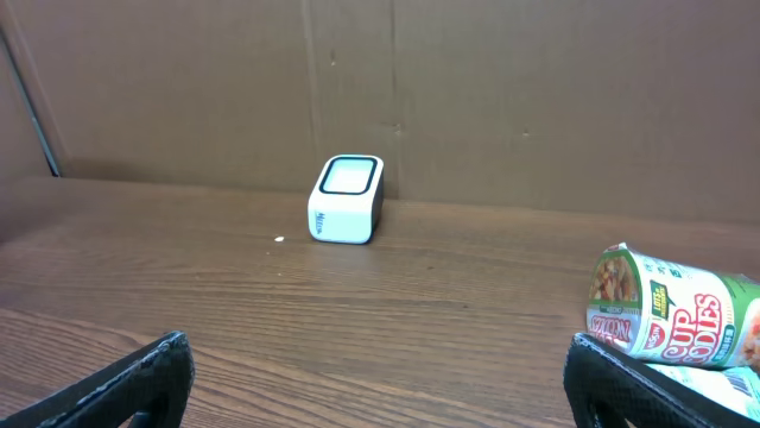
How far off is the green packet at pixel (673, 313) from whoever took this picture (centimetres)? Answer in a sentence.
It's about 27.4 cm away.
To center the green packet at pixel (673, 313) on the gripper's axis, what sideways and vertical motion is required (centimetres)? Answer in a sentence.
Move 21.2 cm to the right and 10.8 cm down.
